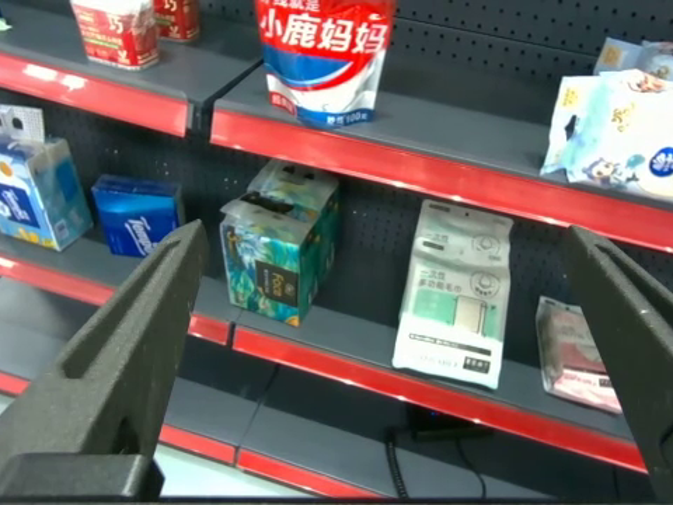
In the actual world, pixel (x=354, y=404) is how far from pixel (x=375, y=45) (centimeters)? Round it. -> 85
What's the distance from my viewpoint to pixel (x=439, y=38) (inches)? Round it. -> 27
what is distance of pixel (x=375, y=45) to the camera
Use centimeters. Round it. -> 48
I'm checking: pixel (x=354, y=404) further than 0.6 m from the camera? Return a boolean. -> true
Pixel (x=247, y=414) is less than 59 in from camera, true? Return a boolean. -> true
